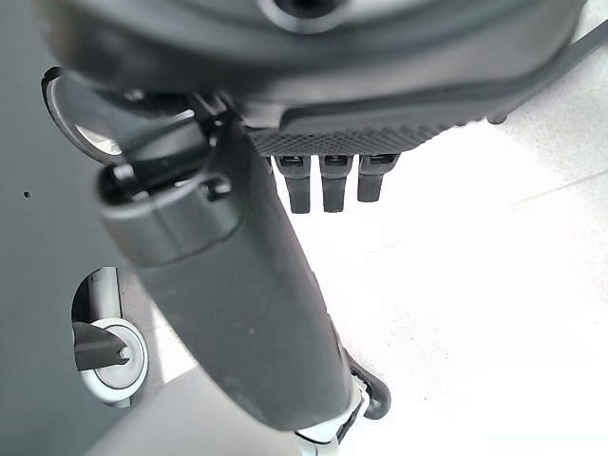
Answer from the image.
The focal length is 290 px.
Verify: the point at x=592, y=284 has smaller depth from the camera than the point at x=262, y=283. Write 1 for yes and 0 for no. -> 0
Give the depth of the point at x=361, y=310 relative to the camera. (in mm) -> 483 mm
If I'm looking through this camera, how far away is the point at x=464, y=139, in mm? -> 495 mm
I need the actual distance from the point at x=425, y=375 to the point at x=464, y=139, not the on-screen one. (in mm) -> 401 mm
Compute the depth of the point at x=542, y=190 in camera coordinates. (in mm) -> 450 mm
